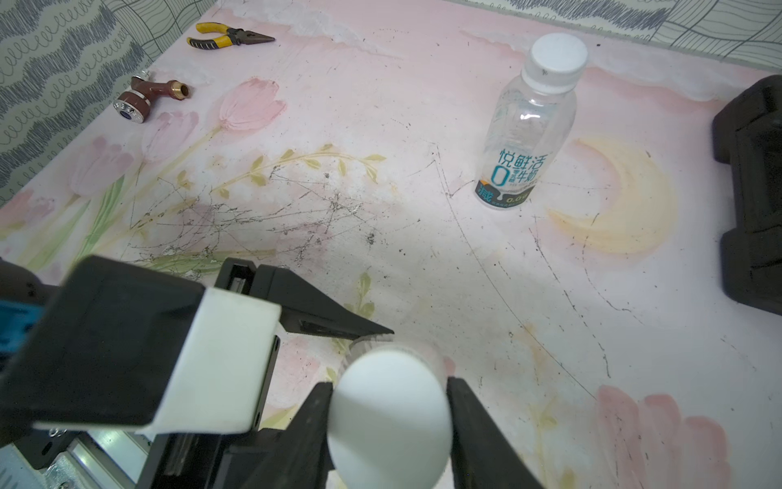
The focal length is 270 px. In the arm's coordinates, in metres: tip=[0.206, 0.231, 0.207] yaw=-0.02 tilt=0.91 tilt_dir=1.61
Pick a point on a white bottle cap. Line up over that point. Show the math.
White bottle cap: pixel (389, 422)
Spot straight below the gripper: (388, 395)
Gap right in the image ≈ 0.001 m
Gap up in the image ≈ -0.007 m
Image right, in the arm's axes = (cos(yaw), sin(yaw)) = (cos(-0.02), sin(-0.02)) = (1.000, -0.020)
Image up, in the arm's axes = (-sin(yaw), cos(yaw)) = (0.020, 1.000)
Move = gap right · image right + gap up · image up = 0.001 · (1.000, -0.020) + (-0.007) · (0.020, 1.000) = (0.001, -0.007) m
Target = tip + move = (0.206, 0.231) + (0.001, -0.007) = (0.207, 0.224) m
Distance to move = √(0.001² + (-0.007)²) = 0.007 m
Already lined up (within 0.02 m)? 0.007 < 0.02, so yes
